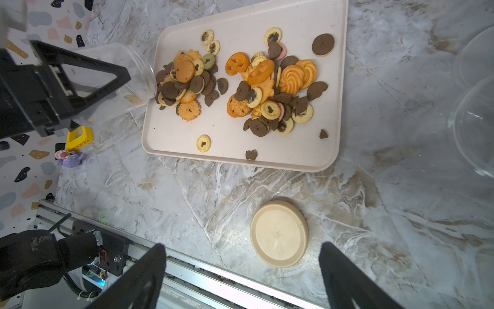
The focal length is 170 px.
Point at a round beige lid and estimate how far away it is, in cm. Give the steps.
Position in the image: (278, 225)
Edges: (250, 233), (308, 233)
Apparent span = 308 - 250 = 58 px
Actual span ≈ 8.2 cm
Depth = focal length * actual span / apparent span = 170 * 8.2 / 58 = 24.0 cm
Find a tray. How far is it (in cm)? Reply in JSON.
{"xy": [296, 151], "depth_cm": 26.3}
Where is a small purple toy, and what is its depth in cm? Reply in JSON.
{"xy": [67, 159], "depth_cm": 45.5}
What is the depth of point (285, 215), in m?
0.244
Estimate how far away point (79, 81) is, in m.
0.188
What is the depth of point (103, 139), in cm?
45.0
